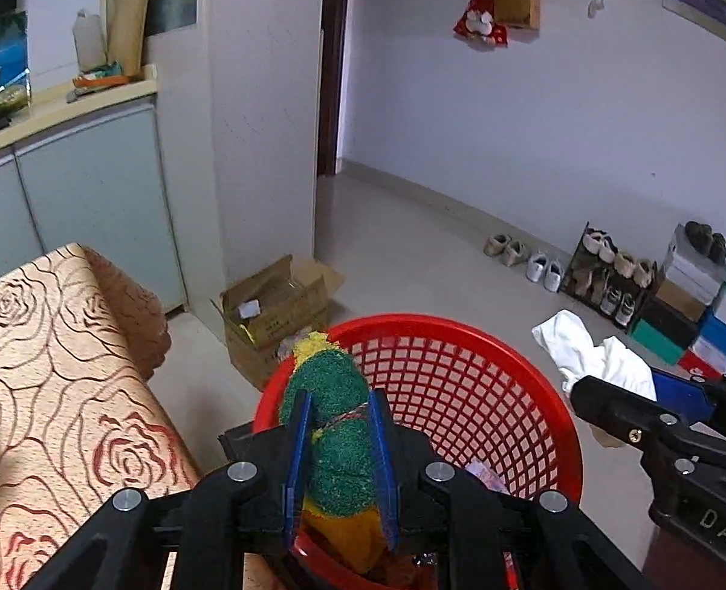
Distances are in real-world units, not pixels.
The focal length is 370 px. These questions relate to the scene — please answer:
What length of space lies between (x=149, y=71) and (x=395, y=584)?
1.06 metres

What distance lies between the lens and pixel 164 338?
499mm

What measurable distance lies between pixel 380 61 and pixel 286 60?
53.30 inches

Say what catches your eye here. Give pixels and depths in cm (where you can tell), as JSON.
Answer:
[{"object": "open cardboard box", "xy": [277, 303], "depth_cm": 96.2}, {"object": "table", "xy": [35, 369], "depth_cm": 18.2}, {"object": "red mesh basket", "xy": [465, 387]}]

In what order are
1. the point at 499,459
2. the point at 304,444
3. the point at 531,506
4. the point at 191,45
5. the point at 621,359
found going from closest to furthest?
the point at 531,506
the point at 304,444
the point at 621,359
the point at 499,459
the point at 191,45

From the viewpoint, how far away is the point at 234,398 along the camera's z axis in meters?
0.96

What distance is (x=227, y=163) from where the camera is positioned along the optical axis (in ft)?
2.42

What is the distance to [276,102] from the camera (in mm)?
747

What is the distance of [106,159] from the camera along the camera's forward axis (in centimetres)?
71.0

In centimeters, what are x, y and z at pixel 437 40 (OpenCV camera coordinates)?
(39.4, -127.6, 152.8)

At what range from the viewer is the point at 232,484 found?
67 mm

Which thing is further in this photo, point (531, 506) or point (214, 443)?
point (214, 443)

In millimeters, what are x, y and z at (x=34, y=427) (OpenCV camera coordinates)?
(-200, 80, 150)

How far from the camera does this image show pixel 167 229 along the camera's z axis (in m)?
0.97

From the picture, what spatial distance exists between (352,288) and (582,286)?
101.1 cm

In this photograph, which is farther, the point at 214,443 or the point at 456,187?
the point at 456,187

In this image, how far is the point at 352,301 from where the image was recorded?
1330 millimetres

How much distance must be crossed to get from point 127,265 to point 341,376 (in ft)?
3.35
